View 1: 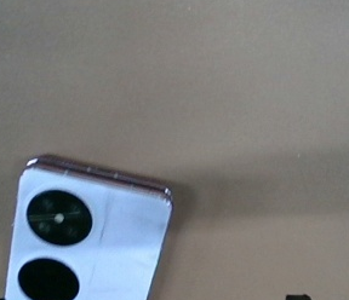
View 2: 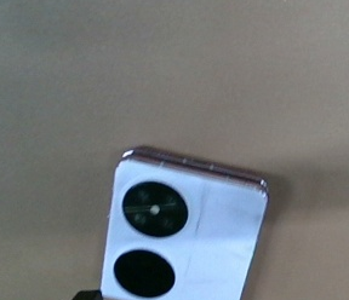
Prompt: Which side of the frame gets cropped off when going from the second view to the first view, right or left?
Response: Left.

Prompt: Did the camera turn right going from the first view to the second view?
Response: No.

